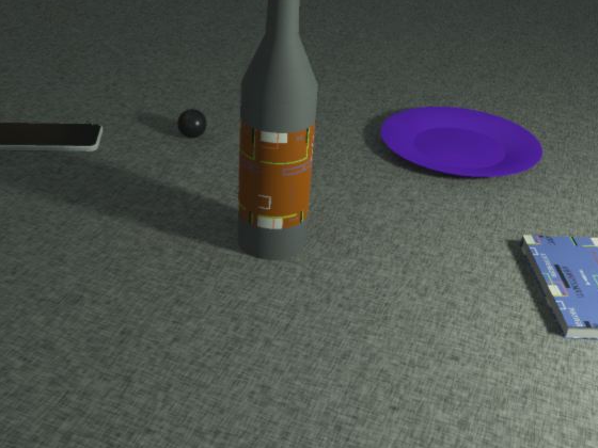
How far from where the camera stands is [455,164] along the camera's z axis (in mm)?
1052

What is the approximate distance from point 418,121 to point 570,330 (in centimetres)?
47.4

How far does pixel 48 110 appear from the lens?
113.2 centimetres

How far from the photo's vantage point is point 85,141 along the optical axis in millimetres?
1038

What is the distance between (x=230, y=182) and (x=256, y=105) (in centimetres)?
24.0

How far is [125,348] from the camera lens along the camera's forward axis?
2.335 feet

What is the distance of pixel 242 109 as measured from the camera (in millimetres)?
776

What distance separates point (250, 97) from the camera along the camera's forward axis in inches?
29.82

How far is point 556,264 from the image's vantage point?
0.843 m

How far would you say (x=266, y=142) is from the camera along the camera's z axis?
77.1cm

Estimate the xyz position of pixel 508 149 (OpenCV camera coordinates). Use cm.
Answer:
(29.1, -10.3, 109.7)

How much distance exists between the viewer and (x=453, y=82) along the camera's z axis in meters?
1.320

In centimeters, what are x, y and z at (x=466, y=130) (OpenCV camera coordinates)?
(24.3, -13.6, 114.8)

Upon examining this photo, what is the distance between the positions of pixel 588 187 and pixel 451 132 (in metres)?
0.209

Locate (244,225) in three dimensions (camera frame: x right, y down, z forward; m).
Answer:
(-0.059, 0.002, 0.838)
